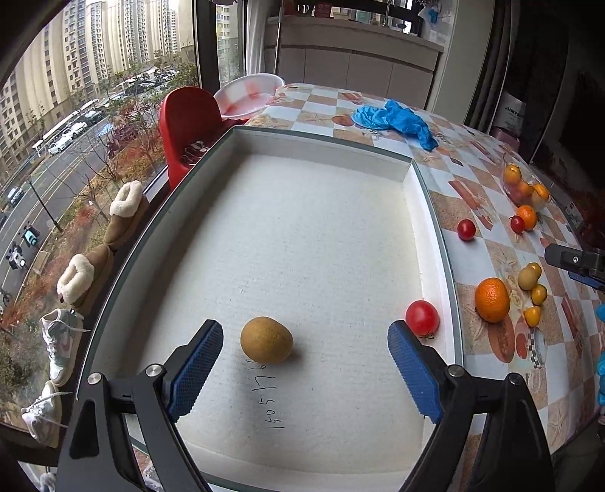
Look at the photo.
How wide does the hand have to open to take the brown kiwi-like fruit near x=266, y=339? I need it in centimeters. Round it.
roughly 3 cm
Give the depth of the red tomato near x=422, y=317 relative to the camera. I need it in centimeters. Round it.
roughly 13 cm
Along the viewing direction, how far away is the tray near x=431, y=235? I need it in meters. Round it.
roughly 0.17 m
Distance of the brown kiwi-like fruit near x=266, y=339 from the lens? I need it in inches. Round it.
roughly 4 in
